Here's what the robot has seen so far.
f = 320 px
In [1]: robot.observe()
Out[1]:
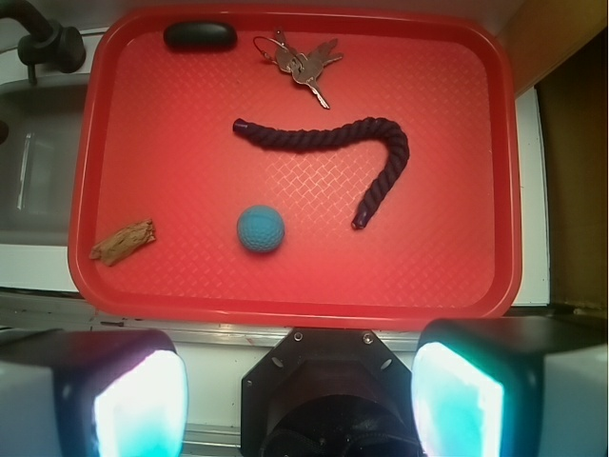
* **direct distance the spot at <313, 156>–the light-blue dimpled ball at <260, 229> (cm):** 9.2
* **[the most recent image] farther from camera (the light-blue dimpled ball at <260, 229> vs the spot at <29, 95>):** spot at <29, 95>
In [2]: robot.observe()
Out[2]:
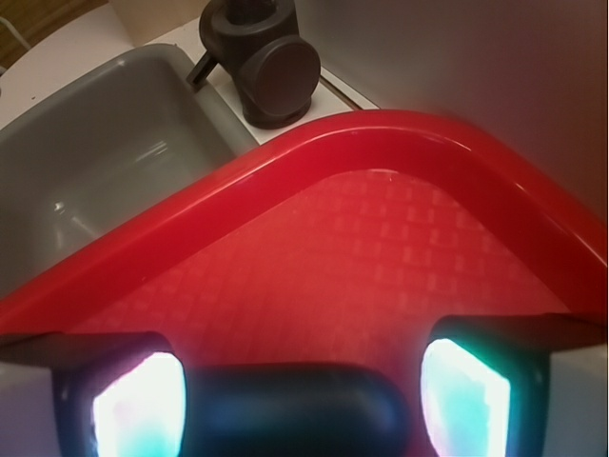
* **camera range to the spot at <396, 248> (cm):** 11.0
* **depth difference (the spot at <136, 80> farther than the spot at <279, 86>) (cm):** 6.9
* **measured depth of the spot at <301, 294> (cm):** 10.8
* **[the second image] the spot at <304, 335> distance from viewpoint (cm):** 10.1
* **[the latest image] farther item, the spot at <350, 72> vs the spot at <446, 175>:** spot at <350, 72>
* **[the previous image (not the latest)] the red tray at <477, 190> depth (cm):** 30.2
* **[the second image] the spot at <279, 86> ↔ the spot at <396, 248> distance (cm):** 8.4
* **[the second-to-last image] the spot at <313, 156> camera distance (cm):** 30.6
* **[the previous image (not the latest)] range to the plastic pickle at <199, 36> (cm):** 30.8
